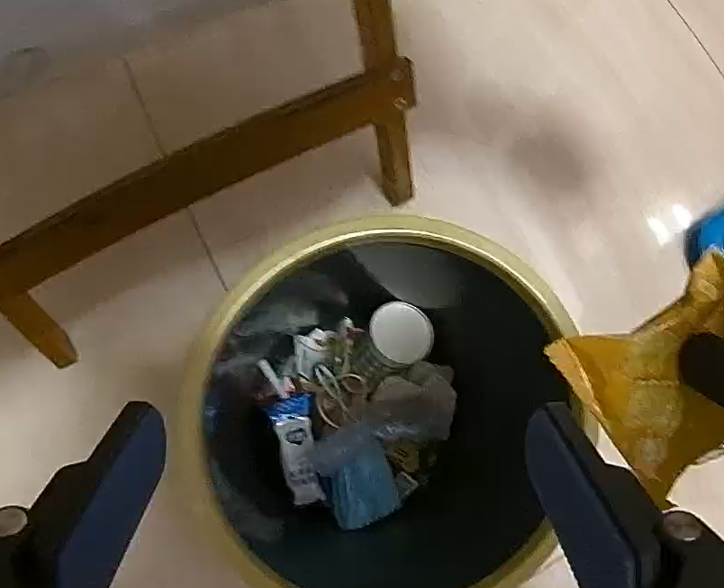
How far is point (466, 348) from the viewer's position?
45.8 centimetres

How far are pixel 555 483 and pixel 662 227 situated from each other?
619mm

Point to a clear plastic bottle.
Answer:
(394, 350)

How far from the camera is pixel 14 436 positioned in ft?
1.592

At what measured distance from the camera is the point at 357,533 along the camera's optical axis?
17.35 inches

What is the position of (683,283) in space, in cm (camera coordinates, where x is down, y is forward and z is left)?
(-0.9, 60.0, -39.6)

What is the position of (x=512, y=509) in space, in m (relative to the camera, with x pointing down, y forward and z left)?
(0.148, 0.352, -0.104)

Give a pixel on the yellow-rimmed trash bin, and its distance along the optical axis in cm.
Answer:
(521, 287), 31.6 cm

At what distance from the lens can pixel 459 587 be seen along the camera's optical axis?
299 mm

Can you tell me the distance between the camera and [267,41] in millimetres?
598

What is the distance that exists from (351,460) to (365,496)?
0.038m

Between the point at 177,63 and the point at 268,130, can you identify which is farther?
the point at 177,63

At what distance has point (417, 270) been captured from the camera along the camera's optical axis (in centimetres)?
40.1

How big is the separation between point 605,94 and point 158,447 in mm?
697

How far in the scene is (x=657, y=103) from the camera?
25.36 inches

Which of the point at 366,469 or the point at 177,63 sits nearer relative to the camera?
the point at 366,469

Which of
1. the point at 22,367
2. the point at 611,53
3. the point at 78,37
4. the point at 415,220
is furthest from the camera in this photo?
the point at 611,53

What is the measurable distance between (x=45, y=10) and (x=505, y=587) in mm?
329

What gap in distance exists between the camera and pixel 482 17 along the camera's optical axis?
0.632 meters
